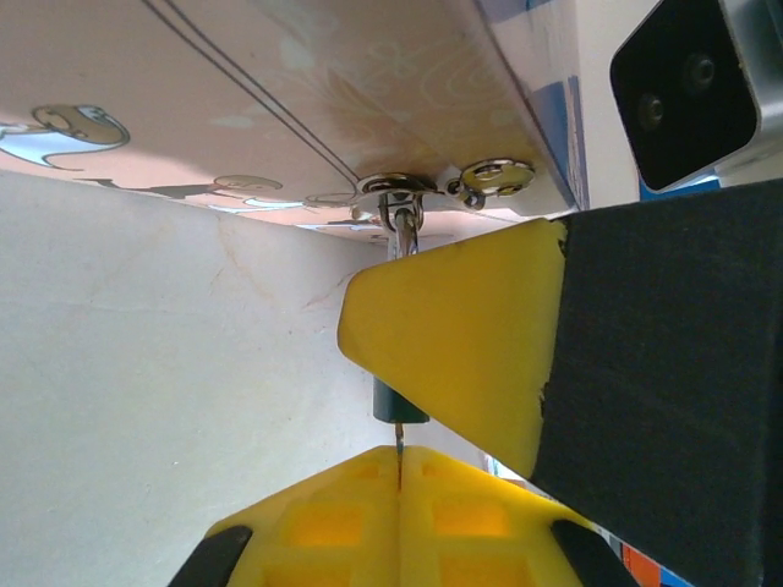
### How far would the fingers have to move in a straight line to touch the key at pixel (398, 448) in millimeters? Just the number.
8

